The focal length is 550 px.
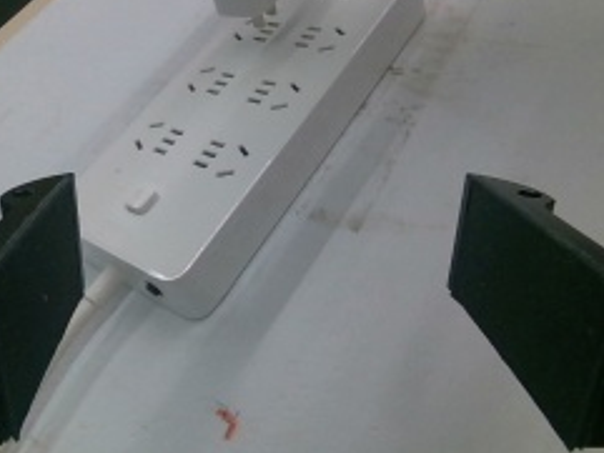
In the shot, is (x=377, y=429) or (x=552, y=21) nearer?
(x=377, y=429)

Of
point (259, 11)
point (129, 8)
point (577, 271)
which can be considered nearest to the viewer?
point (577, 271)

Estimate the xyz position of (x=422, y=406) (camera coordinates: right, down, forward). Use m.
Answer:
(0.037, 0.057, 0.184)

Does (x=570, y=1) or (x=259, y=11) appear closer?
(x=259, y=11)

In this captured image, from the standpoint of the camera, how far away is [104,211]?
226 mm

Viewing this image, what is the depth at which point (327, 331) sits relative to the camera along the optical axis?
0.674 feet

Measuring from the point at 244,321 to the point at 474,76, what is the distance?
16.0cm

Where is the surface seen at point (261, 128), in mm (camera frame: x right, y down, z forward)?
(-18, -43, 237)

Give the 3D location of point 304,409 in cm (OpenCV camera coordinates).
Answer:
(0.0, 6.2, 19.0)

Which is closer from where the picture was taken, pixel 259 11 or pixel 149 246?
pixel 149 246

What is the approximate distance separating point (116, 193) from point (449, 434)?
15.8cm

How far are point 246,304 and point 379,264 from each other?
0.178 ft

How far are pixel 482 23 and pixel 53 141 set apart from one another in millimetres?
253

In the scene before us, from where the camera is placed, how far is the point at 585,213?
0.702 ft

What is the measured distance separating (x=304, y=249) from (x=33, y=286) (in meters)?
0.15

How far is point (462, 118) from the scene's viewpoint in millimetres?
255

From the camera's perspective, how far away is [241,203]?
21.4 cm

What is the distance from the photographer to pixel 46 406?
0.21 m

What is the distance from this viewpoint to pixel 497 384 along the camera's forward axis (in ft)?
0.60

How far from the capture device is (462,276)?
0.394 ft

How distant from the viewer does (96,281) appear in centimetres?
21.9

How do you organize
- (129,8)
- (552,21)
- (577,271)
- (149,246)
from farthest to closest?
1. (129,8)
2. (552,21)
3. (149,246)
4. (577,271)

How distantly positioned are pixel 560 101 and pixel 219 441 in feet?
0.65
